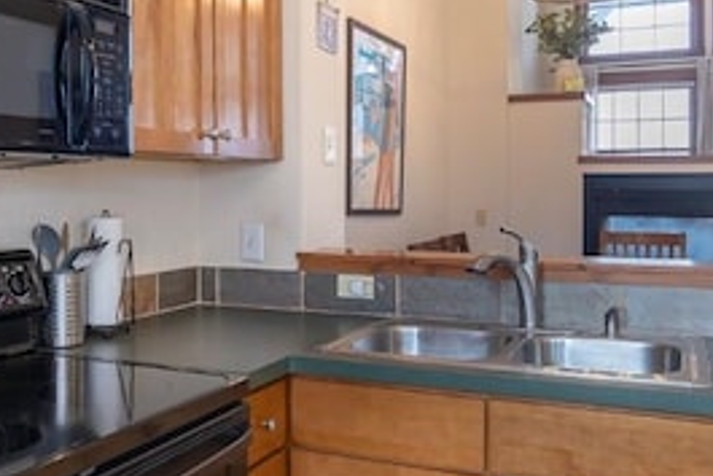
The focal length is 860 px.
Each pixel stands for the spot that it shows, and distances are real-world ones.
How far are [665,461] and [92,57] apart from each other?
1315 millimetres

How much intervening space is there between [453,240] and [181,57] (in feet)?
11.9

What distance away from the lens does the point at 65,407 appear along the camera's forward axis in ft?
4.69

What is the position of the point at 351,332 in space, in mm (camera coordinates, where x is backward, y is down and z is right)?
(-2248, 243, -22)

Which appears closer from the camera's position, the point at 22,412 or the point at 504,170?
the point at 22,412

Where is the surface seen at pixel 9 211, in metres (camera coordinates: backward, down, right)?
(-1.94, -0.06, -0.81)

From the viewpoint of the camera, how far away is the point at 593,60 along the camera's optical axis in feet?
27.6

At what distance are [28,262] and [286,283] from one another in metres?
0.84

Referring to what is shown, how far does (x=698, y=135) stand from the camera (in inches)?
319

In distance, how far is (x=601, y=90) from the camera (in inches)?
333

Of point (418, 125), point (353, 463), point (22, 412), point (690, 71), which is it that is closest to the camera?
point (22, 412)

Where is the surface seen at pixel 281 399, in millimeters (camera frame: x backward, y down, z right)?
(-1928, 361, -175)

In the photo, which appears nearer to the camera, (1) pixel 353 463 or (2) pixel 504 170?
(1) pixel 353 463

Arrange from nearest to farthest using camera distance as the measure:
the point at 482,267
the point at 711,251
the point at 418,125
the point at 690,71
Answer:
the point at 482,267
the point at 418,125
the point at 711,251
the point at 690,71

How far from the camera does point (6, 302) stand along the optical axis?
5.96 ft

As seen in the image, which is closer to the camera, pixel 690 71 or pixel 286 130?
pixel 286 130

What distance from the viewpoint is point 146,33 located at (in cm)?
190

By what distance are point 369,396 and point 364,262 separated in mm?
627

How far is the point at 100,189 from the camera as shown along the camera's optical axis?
224 cm

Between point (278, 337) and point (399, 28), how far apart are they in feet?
10.8

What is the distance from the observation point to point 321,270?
2505mm

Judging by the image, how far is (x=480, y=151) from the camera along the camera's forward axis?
20.7 ft

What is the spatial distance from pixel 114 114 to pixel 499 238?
15.5ft
